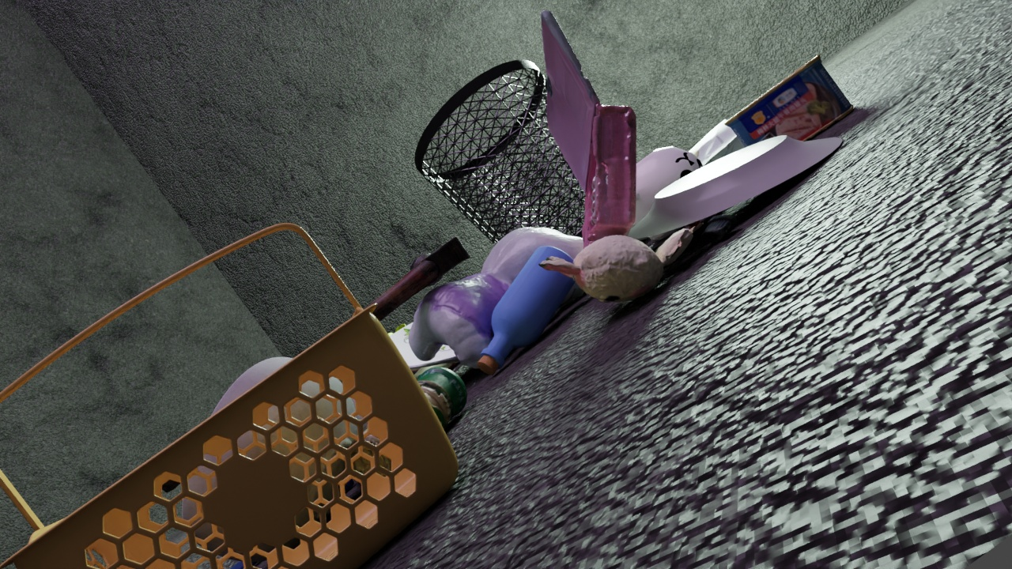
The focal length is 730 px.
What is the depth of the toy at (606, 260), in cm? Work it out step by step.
Edge pixels: (539, 263), (686, 247)
Real size ~ 10.0 cm
Size in the image = sqrt((686 - 539)**2 + (263 - 247)**2) = 148 px
Distance = focal length * real size / size in the image = 730 * 10.0 / 148 = 49.3 cm
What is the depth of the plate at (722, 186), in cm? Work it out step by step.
Edge pixels: (629, 233), (841, 140)
Real size ~ 18.2 cm
Size in the image = sqrt((841 - 629)**2 + (233 - 140)**2) = 232 px
Distance = focal length * real size / size in the image = 730 * 18.2 / 232 = 57.3 cm
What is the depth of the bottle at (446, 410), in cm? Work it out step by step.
Edge pixels: (456, 373), (380, 465)
Real size ~ 8.4 cm
Size in the image = sqrt((456 - 380)**2 + (465 - 373)**2) = 119 px
Distance = focal length * real size / size in the image = 730 * 8.4 / 119 = 51.5 cm
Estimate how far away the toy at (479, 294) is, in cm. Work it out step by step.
Edge pixels: (543, 227), (423, 360)
Real size ~ 18.5 cm
Size in the image = sqrt((543 - 423)**2 + (360 - 227)**2) = 179 px
Distance = focal length * real size / size in the image = 730 * 18.5 / 179 = 75.4 cm
